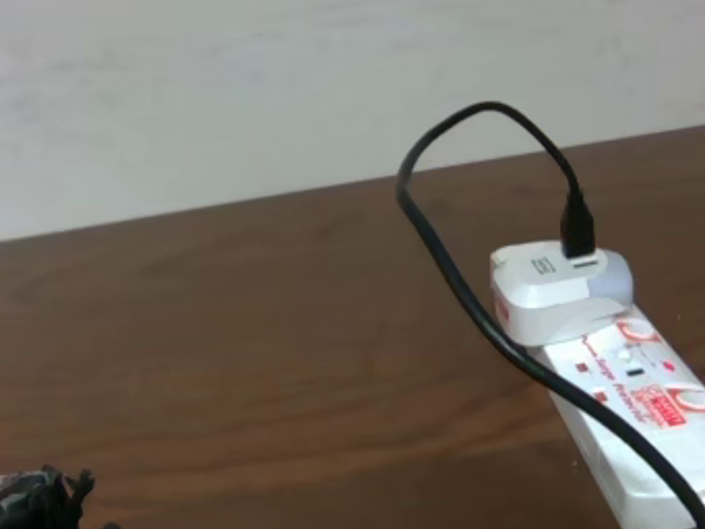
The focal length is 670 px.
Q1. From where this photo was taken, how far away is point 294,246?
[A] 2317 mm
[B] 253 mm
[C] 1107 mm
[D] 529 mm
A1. [D]

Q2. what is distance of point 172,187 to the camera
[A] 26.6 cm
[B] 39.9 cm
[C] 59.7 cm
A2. [C]

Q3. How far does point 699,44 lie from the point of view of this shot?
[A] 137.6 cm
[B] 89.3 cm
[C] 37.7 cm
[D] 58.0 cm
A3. [D]

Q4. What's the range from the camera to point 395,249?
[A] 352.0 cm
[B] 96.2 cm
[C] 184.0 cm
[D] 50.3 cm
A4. [D]

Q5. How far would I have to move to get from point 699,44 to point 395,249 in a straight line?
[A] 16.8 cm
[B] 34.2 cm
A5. [B]

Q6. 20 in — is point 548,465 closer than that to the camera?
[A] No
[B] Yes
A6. [B]

